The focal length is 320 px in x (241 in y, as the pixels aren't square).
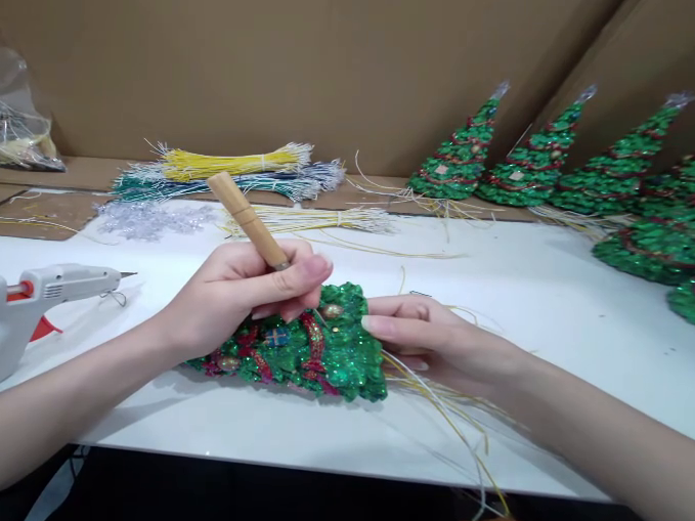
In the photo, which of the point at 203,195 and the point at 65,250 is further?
the point at 203,195

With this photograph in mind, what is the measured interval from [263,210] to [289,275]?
30.7 cm

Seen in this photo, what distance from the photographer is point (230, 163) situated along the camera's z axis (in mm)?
483

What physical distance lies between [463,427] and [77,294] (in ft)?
1.00

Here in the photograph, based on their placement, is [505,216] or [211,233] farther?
[505,216]

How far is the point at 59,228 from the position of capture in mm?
320

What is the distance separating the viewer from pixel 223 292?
0.14 meters

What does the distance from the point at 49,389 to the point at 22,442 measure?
0.125ft

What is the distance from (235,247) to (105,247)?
0.27 metres

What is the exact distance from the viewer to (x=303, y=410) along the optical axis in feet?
0.72

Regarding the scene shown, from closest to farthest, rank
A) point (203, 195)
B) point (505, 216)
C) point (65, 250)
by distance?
point (65, 250)
point (203, 195)
point (505, 216)

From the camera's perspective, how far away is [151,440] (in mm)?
172

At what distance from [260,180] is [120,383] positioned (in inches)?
17.41

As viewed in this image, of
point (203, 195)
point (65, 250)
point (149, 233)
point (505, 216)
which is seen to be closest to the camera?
point (65, 250)

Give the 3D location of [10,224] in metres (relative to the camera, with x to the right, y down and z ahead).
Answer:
(-0.418, -0.064, 0.304)

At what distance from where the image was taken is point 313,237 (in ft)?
1.39

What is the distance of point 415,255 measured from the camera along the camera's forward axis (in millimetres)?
435

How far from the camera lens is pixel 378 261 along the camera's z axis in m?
0.41

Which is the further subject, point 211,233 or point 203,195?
point 203,195

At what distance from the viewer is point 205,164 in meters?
0.47

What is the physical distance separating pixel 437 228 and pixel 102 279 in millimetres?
425

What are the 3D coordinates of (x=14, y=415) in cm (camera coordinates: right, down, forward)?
(-16.3, 10.4, 11.6)

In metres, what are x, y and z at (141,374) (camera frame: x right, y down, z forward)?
(-0.108, 0.081, 0.145)
